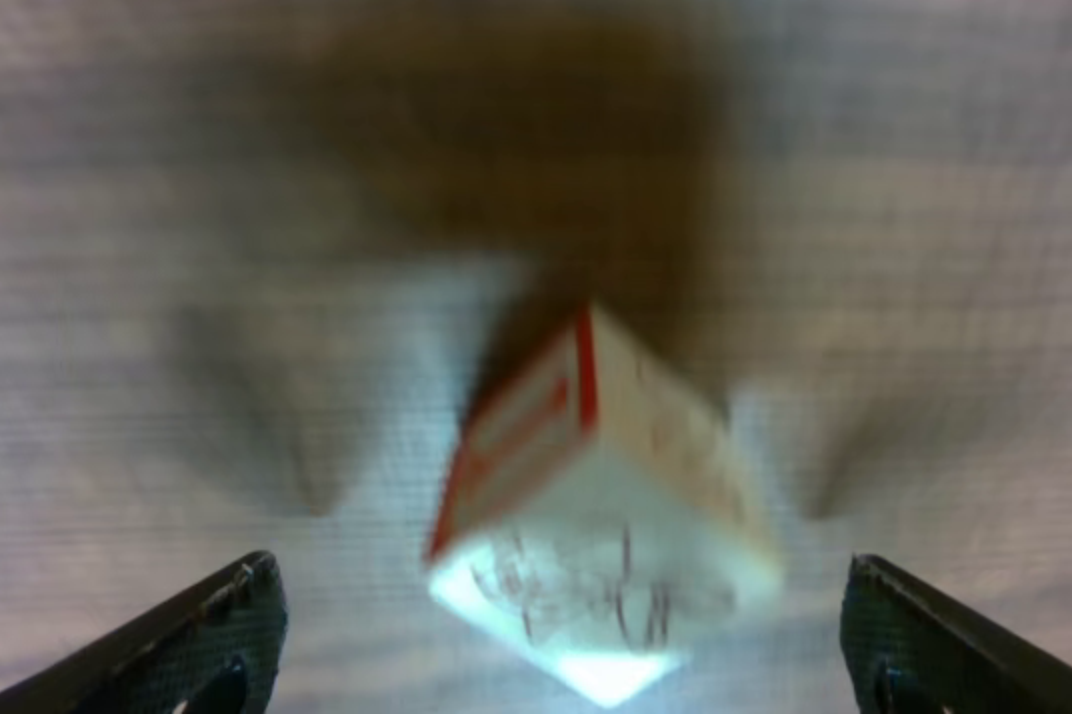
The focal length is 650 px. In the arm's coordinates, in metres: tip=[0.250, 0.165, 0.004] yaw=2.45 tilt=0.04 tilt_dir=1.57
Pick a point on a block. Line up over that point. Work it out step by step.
Block: pixel (603, 557)
Where the gripper would land: (559, 589)
Offset right in the picture ~ 0.005 m
Offset up in the picture ~ 0.022 m
Picture right, in the arm's axes = (cos(yaw), sin(yaw)) = (cos(2.45), sin(2.45)) = (-0.770, 0.638)
Picture up, in the arm's axes = (-sin(yaw), cos(yaw)) = (-0.638, -0.770)
Move = offset right * picture right + offset up * picture up = 0.005 * (-0.770, 0.638) + 0.022 * (-0.638, -0.770) = (-0.018, -0.014) m
New position = tip + move = (0.250, 0.165) + (-0.018, -0.014) = (0.232, 0.151) m
Distance to move = sqrt((-0.018)**2 + (-0.014)**2) = 0.023 m
Already lined up (within 0.02 m)? 0.023 >= 0.02, so no
